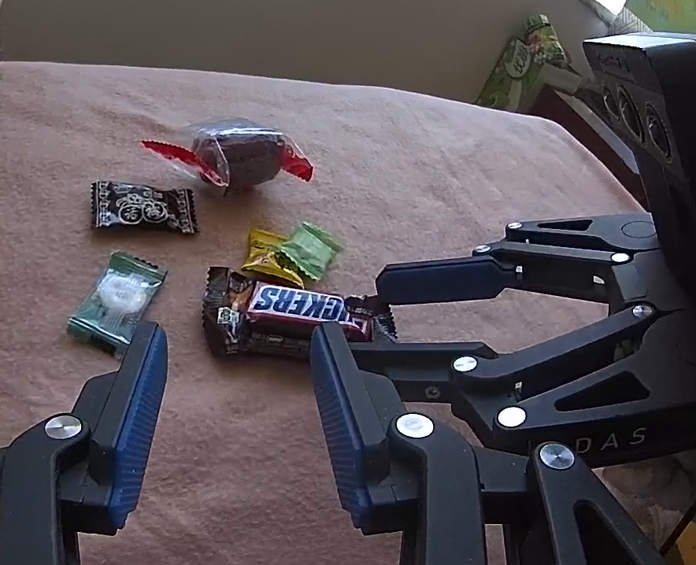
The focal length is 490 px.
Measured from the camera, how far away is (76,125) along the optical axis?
0.742 feet

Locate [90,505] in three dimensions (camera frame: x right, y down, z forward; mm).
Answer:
(-38, 37, 63)

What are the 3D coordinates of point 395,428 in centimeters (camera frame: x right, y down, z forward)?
(0.9, 2.6, 8.4)

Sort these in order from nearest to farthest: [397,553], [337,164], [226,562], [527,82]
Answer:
[226,562] → [397,553] → [337,164] → [527,82]

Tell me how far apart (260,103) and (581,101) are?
1.028 metres

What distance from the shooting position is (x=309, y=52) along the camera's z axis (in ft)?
2.585

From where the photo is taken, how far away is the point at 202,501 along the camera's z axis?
0.140 m

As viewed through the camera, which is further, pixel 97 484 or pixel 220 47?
pixel 220 47

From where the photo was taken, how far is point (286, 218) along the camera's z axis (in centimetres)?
25.0

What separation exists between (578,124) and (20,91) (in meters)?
1.012

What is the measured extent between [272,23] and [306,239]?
631 millimetres

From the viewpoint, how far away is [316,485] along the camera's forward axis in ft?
0.531

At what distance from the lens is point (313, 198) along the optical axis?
27.0cm

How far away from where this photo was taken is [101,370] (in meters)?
0.155

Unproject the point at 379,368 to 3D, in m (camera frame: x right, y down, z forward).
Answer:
(0.011, 0.027, 0.150)

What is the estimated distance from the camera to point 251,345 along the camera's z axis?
18.3 centimetres

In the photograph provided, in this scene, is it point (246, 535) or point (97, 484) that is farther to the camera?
point (246, 535)

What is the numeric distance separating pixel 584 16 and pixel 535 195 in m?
0.961

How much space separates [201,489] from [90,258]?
107 mm

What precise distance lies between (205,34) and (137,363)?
72.8cm

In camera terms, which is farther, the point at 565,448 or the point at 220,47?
the point at 220,47

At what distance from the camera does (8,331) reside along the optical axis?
0.145 meters

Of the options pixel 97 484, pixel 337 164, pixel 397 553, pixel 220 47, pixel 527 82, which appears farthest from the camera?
pixel 527 82
